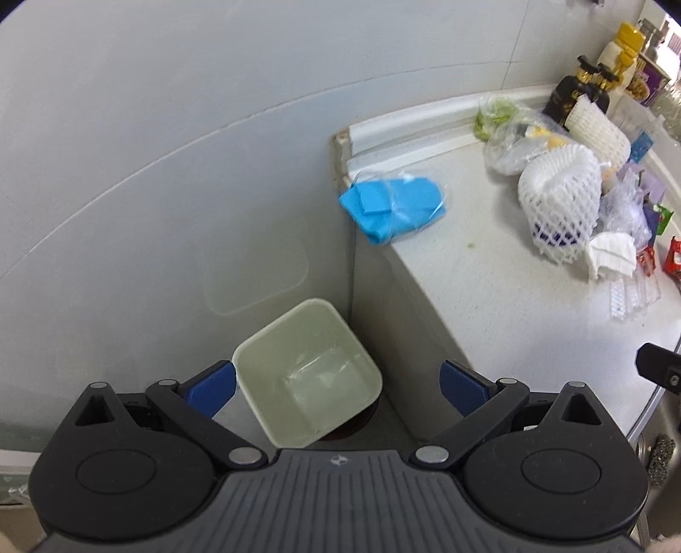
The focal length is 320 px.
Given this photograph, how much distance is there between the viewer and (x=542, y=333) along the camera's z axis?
0.28 metres

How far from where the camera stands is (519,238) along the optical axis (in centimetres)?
31.6

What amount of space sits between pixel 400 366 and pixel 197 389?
558 mm

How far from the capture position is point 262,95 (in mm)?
230

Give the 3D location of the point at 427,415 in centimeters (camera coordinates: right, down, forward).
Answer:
(18.5, 26.3, 60.1)

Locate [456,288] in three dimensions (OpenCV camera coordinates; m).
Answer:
(0.115, 0.000, 0.297)

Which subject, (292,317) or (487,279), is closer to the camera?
(487,279)

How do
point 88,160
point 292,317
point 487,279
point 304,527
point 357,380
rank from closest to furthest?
1. point 304,527
2. point 88,160
3. point 487,279
4. point 292,317
5. point 357,380

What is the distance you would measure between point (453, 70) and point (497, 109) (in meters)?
0.10

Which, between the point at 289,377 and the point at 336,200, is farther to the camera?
the point at 289,377

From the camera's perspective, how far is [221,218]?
334 millimetres

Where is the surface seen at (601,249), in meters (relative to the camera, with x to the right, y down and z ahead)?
(0.270, -0.040, 0.241)

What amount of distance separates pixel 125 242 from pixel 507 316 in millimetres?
403

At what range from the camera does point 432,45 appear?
0.799 feet

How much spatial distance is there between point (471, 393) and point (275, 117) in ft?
0.88

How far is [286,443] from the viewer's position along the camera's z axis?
0.49 m

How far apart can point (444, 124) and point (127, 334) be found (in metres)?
0.55

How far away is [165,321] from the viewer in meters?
0.45

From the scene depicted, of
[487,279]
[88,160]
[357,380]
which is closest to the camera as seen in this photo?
[88,160]

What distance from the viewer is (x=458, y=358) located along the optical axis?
11.15 inches

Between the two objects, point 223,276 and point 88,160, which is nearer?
point 88,160

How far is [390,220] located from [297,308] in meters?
0.33

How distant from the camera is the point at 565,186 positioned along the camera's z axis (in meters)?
0.22
